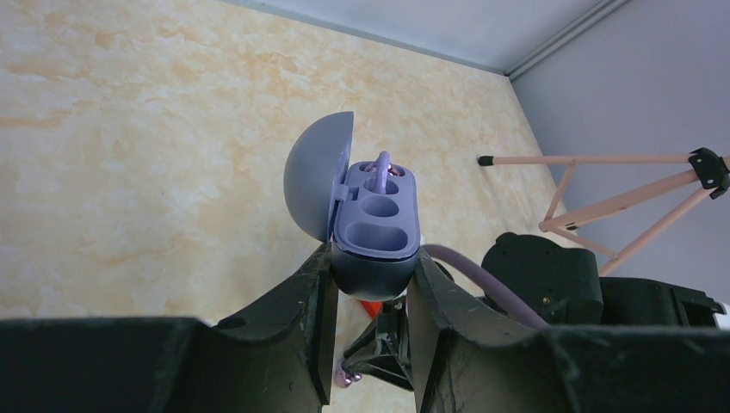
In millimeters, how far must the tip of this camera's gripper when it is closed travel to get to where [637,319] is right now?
224

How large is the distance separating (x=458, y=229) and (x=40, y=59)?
1.729 ft

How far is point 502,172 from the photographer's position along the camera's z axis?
735 mm

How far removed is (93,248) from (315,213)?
0.892ft

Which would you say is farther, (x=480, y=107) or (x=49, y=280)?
(x=480, y=107)

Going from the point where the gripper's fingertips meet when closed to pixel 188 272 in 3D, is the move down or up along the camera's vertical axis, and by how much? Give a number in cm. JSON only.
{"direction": "down", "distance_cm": 3.9}

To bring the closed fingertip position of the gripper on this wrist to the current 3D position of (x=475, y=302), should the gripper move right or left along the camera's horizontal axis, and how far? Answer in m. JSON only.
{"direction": "right", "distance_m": 0.025}

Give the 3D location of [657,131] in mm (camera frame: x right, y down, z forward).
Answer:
(591, -156, 759)

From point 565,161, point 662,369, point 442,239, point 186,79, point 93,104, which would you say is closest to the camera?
point 662,369

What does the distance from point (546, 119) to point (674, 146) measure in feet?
0.878

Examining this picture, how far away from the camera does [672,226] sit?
0.750 m

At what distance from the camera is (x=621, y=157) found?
1.847 ft

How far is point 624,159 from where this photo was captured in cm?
55.9

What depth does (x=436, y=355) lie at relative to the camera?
2.59 inches

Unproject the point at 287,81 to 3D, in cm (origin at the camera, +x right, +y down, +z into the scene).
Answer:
(-10.9, -16.3, 48.2)

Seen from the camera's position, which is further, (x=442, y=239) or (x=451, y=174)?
(x=451, y=174)

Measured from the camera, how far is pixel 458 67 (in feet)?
2.577

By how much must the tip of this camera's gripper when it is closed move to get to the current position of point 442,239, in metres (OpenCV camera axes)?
(0.105, 0.030, 0.401)

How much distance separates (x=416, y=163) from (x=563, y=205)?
1.539 ft

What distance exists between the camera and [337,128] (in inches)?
4.94

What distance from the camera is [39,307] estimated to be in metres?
0.263

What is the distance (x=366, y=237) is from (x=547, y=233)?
73.9 cm

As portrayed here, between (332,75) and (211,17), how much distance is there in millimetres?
171

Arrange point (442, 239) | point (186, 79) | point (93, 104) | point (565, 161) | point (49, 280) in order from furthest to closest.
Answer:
point (565, 161) → point (442, 239) → point (186, 79) → point (93, 104) → point (49, 280)

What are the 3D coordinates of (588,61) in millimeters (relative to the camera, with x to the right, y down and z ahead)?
(496, -331, 840)

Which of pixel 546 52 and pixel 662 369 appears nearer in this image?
pixel 662 369

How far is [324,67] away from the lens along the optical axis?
53.4 cm
